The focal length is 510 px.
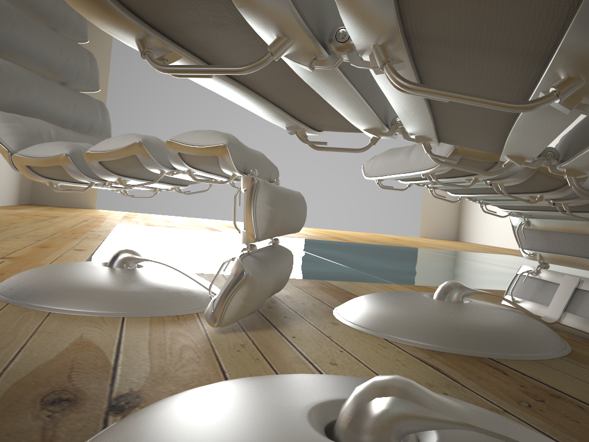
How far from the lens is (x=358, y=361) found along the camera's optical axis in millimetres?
867

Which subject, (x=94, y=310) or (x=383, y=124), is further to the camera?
(x=94, y=310)

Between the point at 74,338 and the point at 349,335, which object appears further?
the point at 349,335

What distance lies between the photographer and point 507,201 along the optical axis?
1300 mm

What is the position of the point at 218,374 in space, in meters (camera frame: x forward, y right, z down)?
(0.74, -0.11, 0.24)

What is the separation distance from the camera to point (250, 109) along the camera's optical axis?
53cm

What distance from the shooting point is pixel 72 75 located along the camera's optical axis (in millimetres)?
1433

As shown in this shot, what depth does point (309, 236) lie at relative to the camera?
16.0 ft

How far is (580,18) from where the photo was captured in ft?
0.66

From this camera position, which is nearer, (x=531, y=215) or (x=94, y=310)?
(x=94, y=310)

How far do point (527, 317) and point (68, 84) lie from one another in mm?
1376

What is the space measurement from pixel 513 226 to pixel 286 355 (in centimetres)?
101

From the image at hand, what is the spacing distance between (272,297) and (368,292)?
40 cm

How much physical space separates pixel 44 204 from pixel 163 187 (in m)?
5.52

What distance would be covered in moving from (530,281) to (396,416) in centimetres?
121

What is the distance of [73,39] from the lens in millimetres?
1552

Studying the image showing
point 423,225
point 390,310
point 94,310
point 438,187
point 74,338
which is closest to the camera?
point 74,338

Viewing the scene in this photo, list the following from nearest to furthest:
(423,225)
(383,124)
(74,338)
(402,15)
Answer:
(402,15) → (383,124) → (74,338) → (423,225)

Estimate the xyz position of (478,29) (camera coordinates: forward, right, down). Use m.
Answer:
(0.24, 0.09, -0.08)

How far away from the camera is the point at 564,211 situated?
4.05 feet

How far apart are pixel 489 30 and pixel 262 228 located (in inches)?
28.9

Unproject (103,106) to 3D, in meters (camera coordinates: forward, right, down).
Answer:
(1.51, -0.57, -0.29)

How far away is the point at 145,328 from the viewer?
37.2 inches
